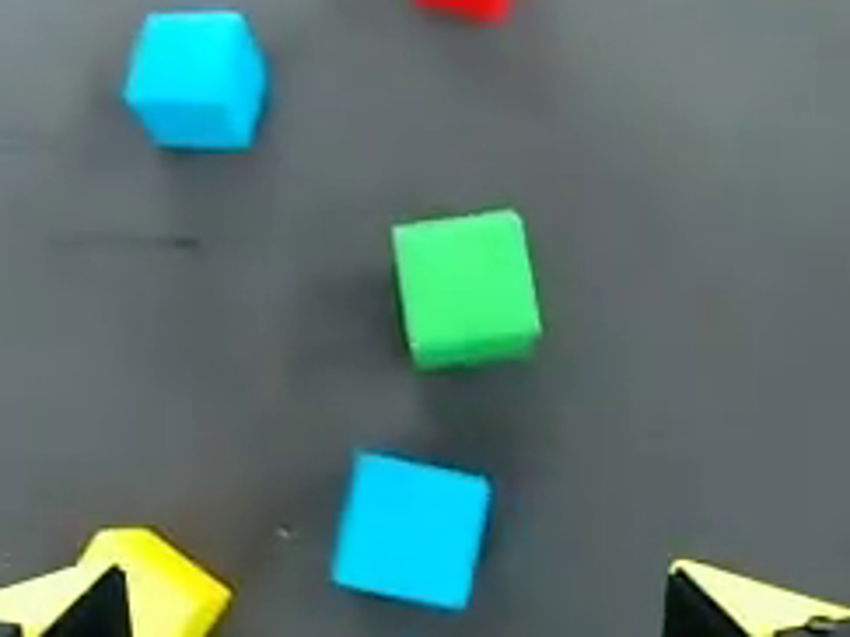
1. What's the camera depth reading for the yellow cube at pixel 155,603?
159 mm.
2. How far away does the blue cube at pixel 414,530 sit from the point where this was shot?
157 mm.
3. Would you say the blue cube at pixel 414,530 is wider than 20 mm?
Yes.
